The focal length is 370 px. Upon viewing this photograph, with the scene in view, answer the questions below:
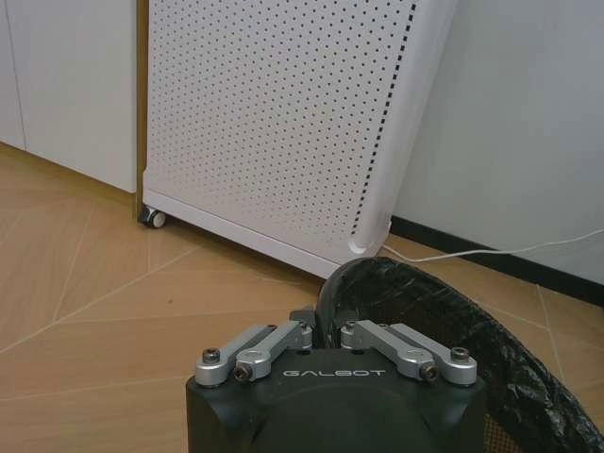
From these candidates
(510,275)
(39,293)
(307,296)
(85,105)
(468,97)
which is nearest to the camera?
(39,293)

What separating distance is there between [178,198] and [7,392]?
48.7 cm

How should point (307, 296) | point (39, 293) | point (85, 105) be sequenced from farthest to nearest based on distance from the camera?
point (85, 105) → point (307, 296) → point (39, 293)

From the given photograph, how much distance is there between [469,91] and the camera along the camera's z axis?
0.976 meters

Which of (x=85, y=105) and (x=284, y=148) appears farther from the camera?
(x=85, y=105)

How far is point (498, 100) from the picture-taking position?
0.954 m

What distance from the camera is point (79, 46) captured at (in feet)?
2.710

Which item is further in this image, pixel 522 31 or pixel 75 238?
pixel 522 31

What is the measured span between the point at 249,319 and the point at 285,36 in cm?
50.3

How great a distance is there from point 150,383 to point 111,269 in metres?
0.310

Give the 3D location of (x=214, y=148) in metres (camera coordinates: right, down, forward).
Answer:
(-0.186, -0.173, 0.769)

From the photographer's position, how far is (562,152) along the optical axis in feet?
3.056

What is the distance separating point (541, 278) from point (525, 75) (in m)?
0.548

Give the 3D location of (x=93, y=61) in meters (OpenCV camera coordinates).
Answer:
(-0.472, -0.381, 0.823)

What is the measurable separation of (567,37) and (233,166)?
82.5 centimetres

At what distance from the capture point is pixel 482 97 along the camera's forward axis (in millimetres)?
968

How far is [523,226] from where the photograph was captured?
1.023m

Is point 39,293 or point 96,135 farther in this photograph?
point 96,135

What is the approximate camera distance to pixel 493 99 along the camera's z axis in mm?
958

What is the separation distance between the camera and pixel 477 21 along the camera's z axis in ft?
3.020

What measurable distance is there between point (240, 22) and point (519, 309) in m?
0.893

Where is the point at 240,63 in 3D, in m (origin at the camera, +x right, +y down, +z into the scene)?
(-0.120, -0.311, 0.684)

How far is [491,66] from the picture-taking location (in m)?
0.938
